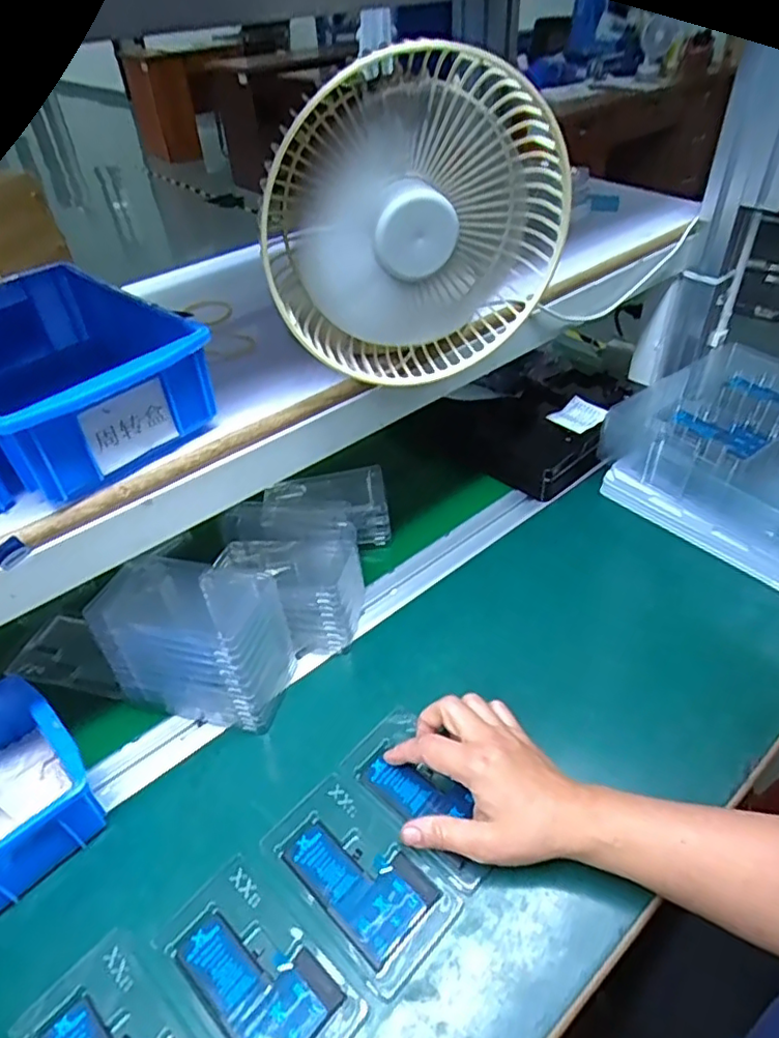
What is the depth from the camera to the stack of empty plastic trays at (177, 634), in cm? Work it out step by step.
Edges: (96, 643), (293, 645)
Physical size across the view ≈ 16.3 cm
Size in the image = sqrt((293 - 96)^2 + (645 - 643)^2) = 197 px
Focal length ≈ 630 px
Distance from the camera = focal length * physical size / size in the image = 630 * 16.3 / 197 = 52.1 cm
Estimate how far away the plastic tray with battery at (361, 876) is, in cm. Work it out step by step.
Edges: (293, 810), (429, 956)
Physical size across the view ≈ 13.5 cm
Size in the image = sqrt((429 - 293)^2 + (956 - 810)^2) = 200 px
Distance from the camera = focal length * physical size / size in the image = 630 * 13.5 / 200 = 42.5 cm
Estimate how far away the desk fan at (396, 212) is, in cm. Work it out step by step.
Edges: (415, 41), (415, 386)
Physical size across the view ≈ 22.9 cm
Size in the image = 386 - 41 = 345 px
Distance from the camera = focal length * physical size / size in the image = 630 * 22.9 / 345 = 41.8 cm
